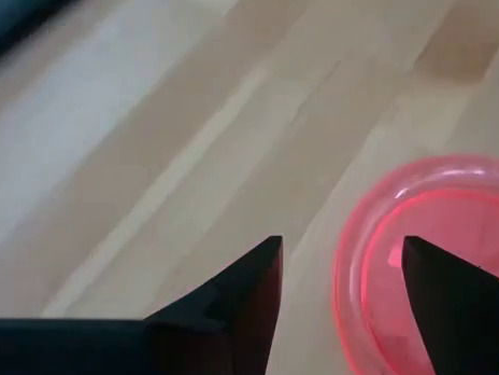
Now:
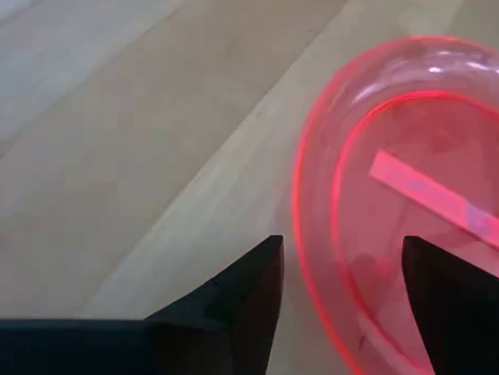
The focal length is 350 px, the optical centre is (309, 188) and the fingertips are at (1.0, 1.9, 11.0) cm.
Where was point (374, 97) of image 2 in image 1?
[396, 199]
